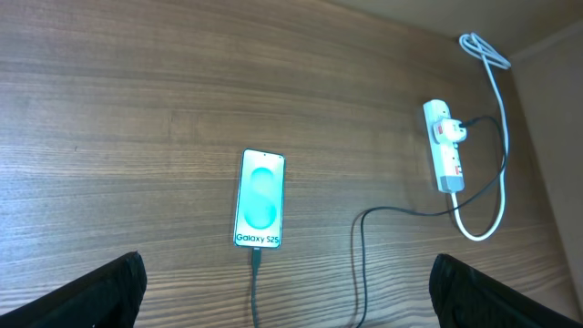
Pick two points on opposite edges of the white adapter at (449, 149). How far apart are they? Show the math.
Real size: about 20.3 cm
Edges: (441, 101), (457, 191)
Size in pixels = sqrt((457 - 441)^2 + (191 - 101)^2) = 91 px
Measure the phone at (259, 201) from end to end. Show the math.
Real size: about 14.1 cm
Edges: (257, 246), (262, 152)
Size in pixels = sqrt((262 - 257)^2 + (246 - 152)^2) = 94 px
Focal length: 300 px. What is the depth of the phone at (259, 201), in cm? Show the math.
Depth = focal length * real size / size in pixels = 300 * 14.1 / 94 = 45.0 cm
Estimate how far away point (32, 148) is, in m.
0.348
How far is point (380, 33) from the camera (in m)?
0.668
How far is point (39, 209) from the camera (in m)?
0.337
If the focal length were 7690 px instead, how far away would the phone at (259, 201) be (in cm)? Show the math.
Depth = focal length * real size / size in pixels = 7690 * 14.1 / 94 = 1153.5 cm
